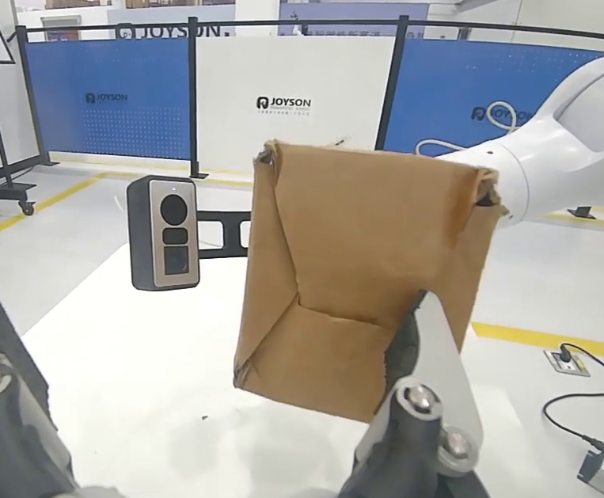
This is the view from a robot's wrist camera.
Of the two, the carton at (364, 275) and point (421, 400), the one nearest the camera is point (421, 400).
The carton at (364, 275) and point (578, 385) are 164.8 centimeters apart.
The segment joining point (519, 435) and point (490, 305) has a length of 151.5 centimeters.
